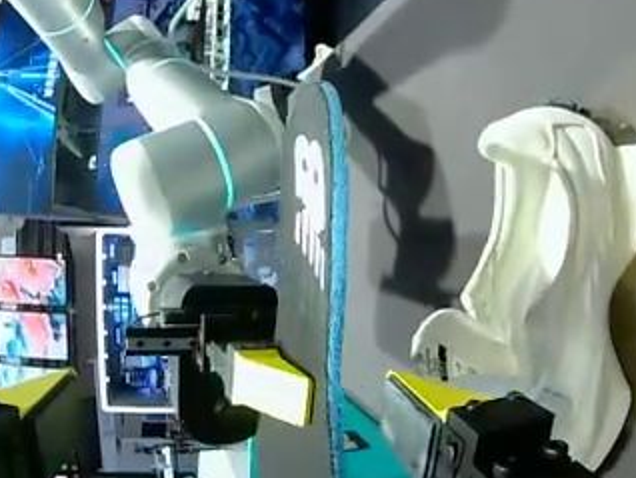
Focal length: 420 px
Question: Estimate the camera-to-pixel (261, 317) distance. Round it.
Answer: Roughly 25 cm

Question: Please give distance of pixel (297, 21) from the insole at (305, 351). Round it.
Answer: Roughly 261 cm

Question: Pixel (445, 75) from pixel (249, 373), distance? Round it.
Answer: Roughly 40 cm

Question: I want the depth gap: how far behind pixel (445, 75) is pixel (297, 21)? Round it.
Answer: Roughly 193 cm

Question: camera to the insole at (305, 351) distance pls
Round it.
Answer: Roughly 16 cm

